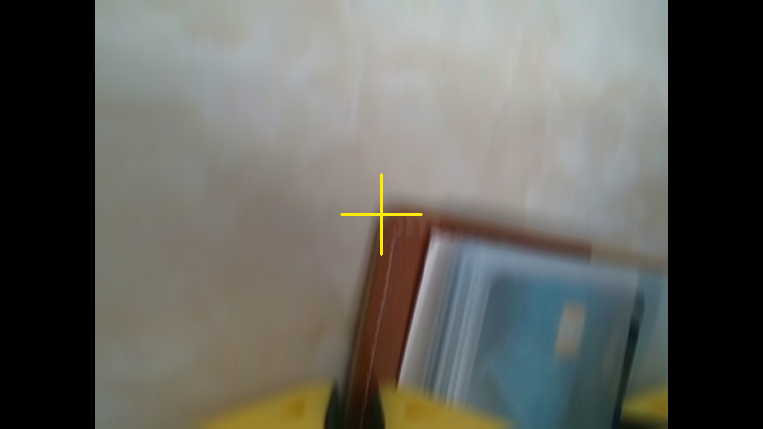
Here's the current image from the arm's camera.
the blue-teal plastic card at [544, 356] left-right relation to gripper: right
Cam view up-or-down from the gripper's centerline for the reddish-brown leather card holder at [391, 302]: up
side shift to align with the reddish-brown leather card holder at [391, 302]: right 0.7 centimeters
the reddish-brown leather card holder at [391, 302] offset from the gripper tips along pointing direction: 0.8 centimeters
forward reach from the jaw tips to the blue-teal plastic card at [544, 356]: 1.2 centimeters
